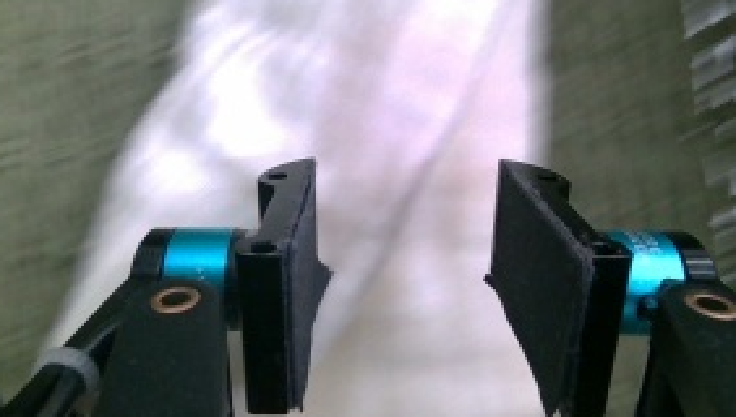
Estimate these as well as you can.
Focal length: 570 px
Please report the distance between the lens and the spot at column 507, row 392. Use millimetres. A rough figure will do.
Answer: 148mm
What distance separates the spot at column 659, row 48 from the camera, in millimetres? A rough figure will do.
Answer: 163mm
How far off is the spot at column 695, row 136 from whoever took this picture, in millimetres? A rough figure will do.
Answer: 162mm
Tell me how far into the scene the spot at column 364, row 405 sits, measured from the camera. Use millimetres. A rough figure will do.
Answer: 142mm
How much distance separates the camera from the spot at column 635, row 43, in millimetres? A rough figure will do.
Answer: 162mm
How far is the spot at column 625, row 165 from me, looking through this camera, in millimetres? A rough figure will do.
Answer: 158mm
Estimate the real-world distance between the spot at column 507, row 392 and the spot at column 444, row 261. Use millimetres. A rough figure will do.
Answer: 37mm
